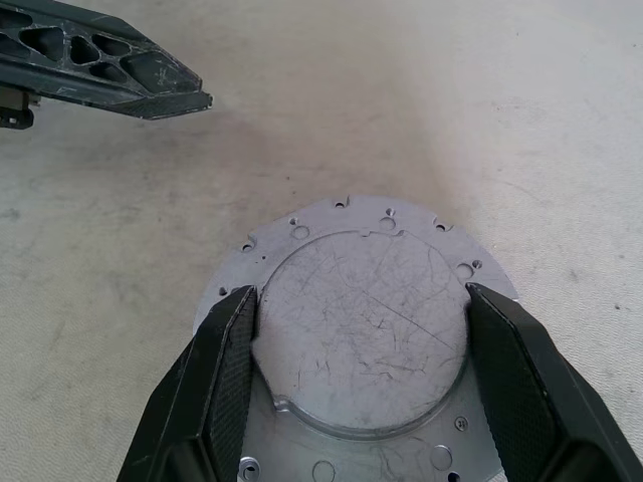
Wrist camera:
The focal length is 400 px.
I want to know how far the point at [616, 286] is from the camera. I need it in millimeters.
136 mm

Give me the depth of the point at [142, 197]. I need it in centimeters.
16.7 cm

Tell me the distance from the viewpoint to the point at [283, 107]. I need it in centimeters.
20.1 cm

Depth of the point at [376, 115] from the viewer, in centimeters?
19.4 cm

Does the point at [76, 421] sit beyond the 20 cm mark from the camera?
No

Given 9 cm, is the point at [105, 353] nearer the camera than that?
No

